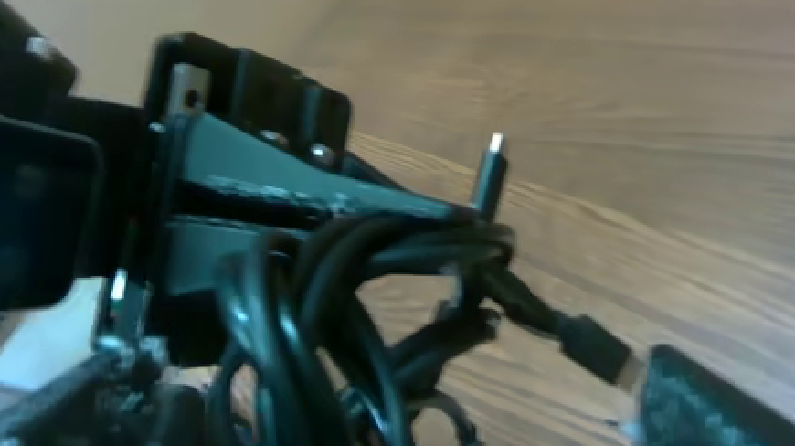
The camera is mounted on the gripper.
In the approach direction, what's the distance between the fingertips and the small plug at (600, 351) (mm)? 71 millimetres.
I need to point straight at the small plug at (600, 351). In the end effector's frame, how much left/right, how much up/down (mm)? Right: 60 millimetres, down: 62 millimetres.
